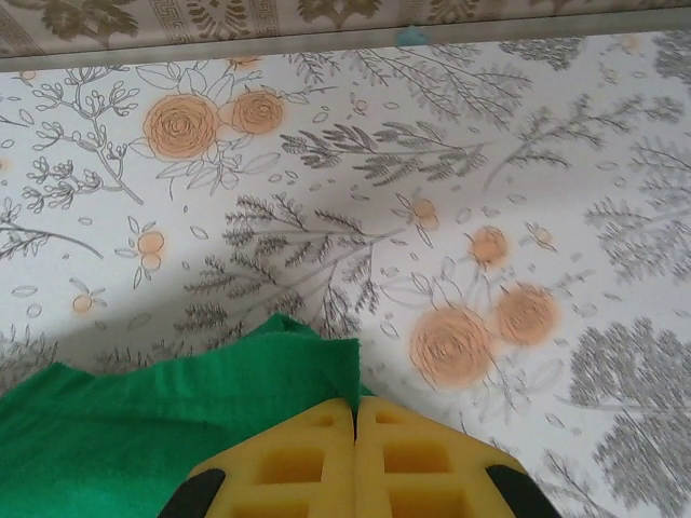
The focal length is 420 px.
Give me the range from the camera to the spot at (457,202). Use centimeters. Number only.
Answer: 22.2
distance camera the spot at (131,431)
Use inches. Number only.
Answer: 6.9
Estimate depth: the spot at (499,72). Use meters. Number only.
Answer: 0.240
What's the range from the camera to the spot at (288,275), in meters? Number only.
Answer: 0.209
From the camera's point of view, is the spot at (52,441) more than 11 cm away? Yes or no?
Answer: Yes
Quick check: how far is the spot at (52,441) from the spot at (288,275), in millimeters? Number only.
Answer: 121
